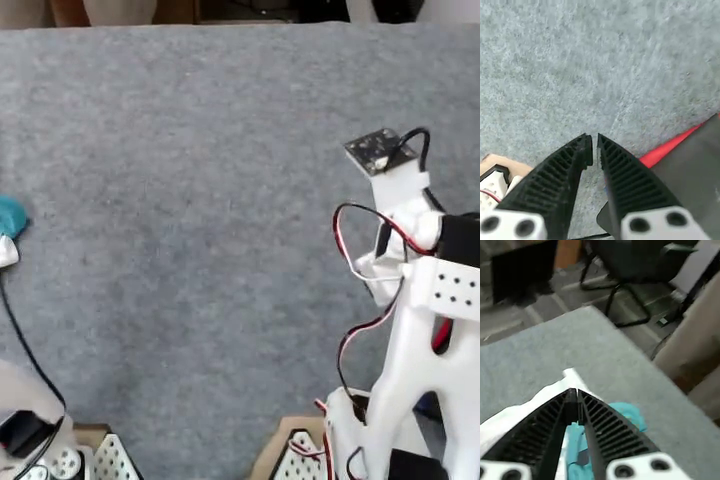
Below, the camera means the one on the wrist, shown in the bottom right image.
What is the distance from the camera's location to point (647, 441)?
0.088 metres

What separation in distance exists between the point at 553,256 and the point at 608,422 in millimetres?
1697

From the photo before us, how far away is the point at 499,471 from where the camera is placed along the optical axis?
68 millimetres

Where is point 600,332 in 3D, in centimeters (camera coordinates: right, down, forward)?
(0.1, -7.2, 60.3)

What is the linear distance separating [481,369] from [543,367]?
129 millimetres

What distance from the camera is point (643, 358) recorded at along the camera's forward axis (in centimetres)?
56.8

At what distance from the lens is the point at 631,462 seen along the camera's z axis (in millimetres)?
75

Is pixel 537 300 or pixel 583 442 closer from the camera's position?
pixel 583 442

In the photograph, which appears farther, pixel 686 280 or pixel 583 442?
pixel 686 280

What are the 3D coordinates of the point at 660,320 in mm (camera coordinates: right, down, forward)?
(466, -306, 1783)

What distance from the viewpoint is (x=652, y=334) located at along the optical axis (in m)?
1.675

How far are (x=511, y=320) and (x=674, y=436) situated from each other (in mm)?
1333

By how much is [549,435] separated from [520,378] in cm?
40.3

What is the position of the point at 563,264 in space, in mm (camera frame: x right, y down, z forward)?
(-321, -845, 1996)

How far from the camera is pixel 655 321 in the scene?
1.778 meters

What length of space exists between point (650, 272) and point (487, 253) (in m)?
1.532

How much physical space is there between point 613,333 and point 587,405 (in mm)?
505

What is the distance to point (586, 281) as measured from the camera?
1.943m

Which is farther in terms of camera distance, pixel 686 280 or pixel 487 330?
pixel 686 280

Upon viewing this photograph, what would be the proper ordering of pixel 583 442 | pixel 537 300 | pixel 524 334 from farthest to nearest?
pixel 537 300 > pixel 524 334 > pixel 583 442

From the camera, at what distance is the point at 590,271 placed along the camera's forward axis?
205.0cm

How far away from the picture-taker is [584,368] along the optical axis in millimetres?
515

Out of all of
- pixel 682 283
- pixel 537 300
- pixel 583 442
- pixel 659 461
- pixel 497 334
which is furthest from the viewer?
pixel 682 283
